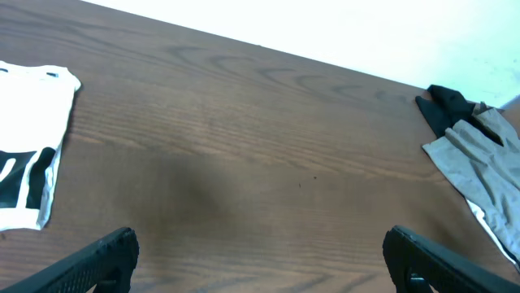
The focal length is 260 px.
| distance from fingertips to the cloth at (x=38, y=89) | 43.0 centimeters |
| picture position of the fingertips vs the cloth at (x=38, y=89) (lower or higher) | lower |
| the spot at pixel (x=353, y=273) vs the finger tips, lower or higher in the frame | lower |
